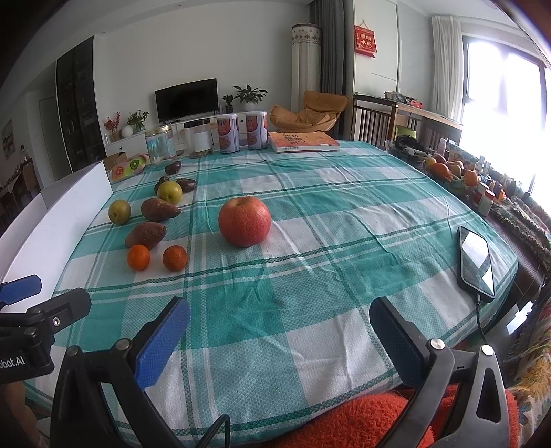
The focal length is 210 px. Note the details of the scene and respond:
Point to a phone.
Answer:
[476, 260]

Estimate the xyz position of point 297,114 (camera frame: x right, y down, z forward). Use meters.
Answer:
(0.209, -1.362, 2.072)

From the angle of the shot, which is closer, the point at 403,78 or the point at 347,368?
the point at 347,368

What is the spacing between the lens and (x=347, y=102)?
73.62 inches

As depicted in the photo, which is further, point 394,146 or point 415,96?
point 415,96

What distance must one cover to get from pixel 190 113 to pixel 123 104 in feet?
3.531

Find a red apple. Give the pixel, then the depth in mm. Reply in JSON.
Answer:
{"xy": [245, 222], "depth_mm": 248}

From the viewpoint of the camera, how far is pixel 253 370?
15.3cm

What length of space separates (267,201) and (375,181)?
261mm

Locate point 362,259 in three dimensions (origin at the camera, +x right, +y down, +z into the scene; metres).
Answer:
(0.106, 0.028, 0.253)

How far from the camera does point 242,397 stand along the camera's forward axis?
0.134 meters

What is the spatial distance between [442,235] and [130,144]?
3248 millimetres

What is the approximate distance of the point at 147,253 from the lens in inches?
9.44

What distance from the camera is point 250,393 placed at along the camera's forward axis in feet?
0.448

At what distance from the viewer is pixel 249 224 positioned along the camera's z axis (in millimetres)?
250

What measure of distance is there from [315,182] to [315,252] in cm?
20.7

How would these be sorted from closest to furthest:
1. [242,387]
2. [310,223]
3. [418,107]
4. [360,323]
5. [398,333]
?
[398,333], [242,387], [360,323], [310,223], [418,107]

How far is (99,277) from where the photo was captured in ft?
0.734

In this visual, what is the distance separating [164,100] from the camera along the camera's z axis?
209.4 cm
